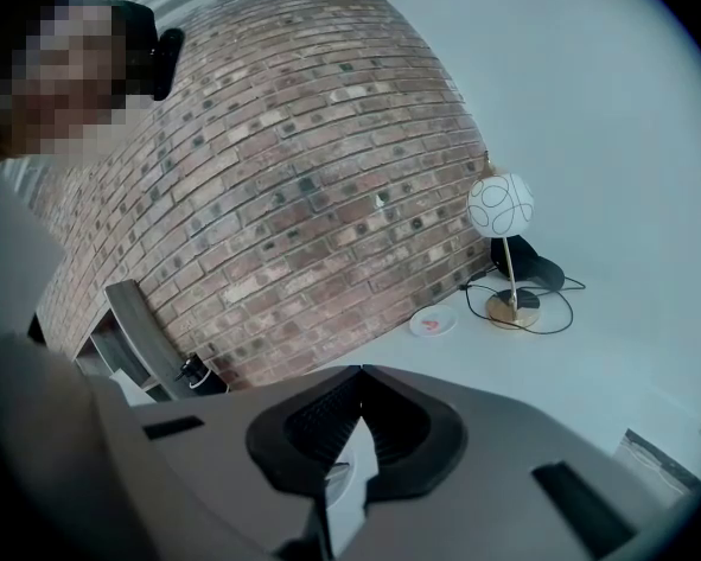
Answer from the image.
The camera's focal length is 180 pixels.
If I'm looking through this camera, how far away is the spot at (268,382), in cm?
56.3 cm

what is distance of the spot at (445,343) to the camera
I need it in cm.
43.3 cm

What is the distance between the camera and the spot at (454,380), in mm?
328 mm

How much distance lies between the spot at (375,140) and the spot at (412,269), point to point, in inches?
16.5 in

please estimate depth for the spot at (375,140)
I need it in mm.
452 mm

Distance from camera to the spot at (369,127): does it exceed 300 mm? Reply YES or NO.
YES

